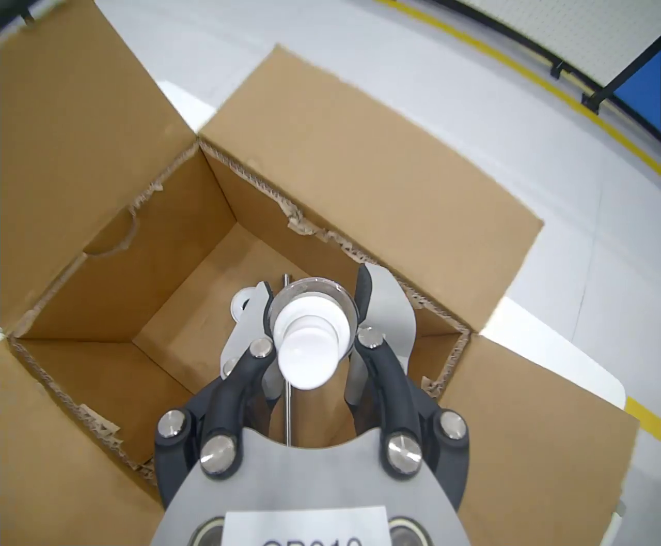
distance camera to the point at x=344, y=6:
55 in
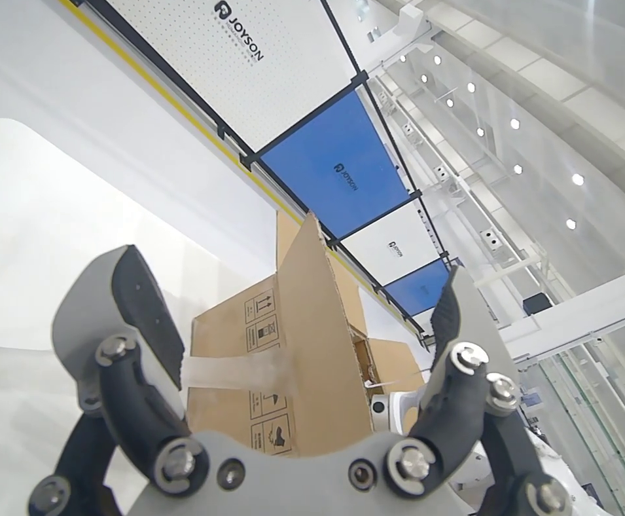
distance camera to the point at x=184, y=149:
72 in
